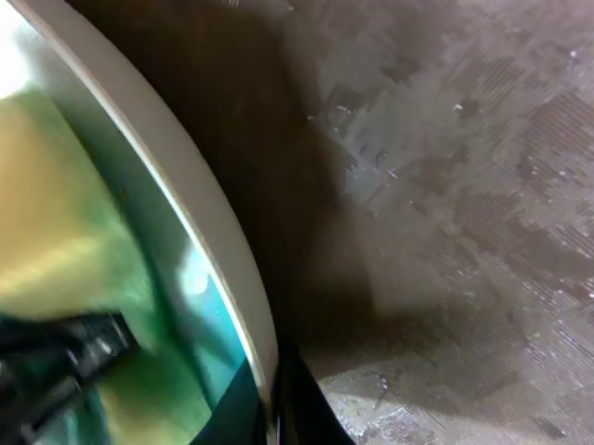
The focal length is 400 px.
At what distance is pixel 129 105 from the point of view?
0.06 meters

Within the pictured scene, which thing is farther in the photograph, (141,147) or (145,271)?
(145,271)

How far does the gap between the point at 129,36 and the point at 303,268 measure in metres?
0.06

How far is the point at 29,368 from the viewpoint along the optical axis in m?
0.08

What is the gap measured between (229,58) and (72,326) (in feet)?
0.22

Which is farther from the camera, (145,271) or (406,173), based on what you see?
(145,271)

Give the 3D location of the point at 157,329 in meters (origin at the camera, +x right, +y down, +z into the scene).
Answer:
(-0.034, 0.026, 0.095)

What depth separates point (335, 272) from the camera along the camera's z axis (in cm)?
7.9

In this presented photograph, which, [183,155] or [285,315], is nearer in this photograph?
[183,155]

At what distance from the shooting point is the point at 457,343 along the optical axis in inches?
2.90

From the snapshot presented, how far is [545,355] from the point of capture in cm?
6.8

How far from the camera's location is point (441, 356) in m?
0.08

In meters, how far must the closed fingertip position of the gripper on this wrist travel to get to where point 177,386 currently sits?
0.03

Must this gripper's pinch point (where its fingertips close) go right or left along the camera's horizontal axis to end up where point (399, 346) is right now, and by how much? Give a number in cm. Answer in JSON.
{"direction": "right", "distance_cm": 2.5}

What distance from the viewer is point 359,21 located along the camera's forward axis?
2.29 inches

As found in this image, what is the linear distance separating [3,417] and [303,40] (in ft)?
0.30

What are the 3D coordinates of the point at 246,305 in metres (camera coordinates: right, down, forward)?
(-0.009, 0.015, 0.072)

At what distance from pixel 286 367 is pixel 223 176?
0.04 metres

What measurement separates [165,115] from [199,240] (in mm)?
24

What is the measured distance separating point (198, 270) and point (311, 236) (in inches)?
1.11

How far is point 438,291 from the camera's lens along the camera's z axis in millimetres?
71

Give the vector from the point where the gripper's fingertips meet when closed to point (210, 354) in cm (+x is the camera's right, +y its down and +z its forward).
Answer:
(-1.5, -0.3, 0.1)

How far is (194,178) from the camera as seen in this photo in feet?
0.22

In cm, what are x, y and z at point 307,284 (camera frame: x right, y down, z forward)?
(0.2, 1.3, 8.3)
